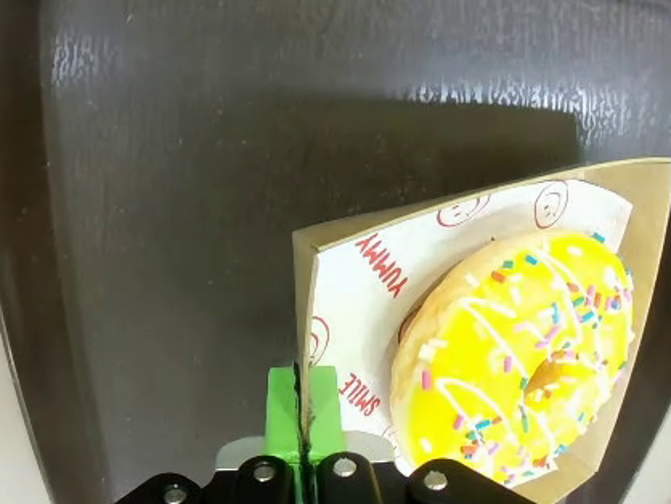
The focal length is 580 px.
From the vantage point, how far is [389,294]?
15.0 cm

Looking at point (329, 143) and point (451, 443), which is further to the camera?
point (329, 143)

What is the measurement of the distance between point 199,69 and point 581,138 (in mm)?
142

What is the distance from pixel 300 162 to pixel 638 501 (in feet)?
0.94

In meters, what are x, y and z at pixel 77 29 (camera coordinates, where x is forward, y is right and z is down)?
(0.181, -0.091, -0.078)

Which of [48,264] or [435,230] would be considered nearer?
[435,230]

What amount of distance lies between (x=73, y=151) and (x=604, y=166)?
0.18 meters

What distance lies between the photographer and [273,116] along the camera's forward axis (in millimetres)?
197

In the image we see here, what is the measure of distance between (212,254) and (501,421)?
0.12 meters

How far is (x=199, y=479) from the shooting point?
0.27 meters

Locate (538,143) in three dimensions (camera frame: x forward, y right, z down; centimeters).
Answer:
(20.3, 7.5, -3.9)

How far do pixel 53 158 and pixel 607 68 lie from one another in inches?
8.28

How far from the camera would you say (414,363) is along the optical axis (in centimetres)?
14.9

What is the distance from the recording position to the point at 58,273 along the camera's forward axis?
0.719ft

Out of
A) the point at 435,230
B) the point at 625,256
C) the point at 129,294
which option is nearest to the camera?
the point at 435,230

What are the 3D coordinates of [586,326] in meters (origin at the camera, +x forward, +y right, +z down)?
(0.156, 0.072, 0.022)

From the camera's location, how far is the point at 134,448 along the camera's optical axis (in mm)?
261

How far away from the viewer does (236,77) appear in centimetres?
19.1

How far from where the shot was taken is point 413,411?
0.499ft

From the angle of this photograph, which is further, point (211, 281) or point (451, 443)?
point (211, 281)

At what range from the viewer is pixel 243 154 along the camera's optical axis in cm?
20.2

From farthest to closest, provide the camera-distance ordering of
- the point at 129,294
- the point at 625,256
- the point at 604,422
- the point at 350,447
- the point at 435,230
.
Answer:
1. the point at 129,294
2. the point at 604,422
3. the point at 625,256
4. the point at 435,230
5. the point at 350,447

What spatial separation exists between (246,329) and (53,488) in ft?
0.42
